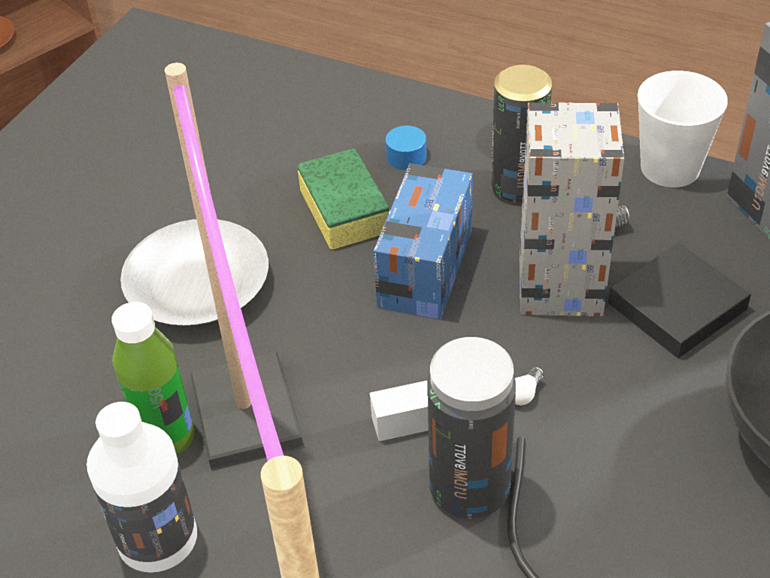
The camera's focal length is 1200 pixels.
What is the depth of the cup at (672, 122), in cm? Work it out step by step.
True size ≈ 11.1 cm
Edge pixels: (649, 180), (692, 73)
Size in the image = √((692 - 649)² + (180 - 73)²) = 115 px
Distance from the camera = focal length × true size / size in the image = 1200 × 11.1 / 115 = 115.8 cm
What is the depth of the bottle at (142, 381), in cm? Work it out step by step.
True size ≈ 4.7 cm
Edge pixels: (121, 388), (179, 370)
Size in the image = √((179 - 121)² + (388 - 370)²) = 61 px
Distance from the camera = focal length × true size / size in the image = 1200 × 4.7 / 61 = 92.5 cm
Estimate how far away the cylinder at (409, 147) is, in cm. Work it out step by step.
True size ≈ 4.0 cm
Edge pixels: (386, 147), (425, 147)
Size in the image = 425 - 386 = 39 px
Distance from the camera = focal length × true size / size in the image = 1200 × 4.0 / 39 = 123.1 cm
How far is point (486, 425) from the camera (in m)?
0.851
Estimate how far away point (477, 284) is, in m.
1.115
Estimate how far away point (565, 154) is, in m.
0.951
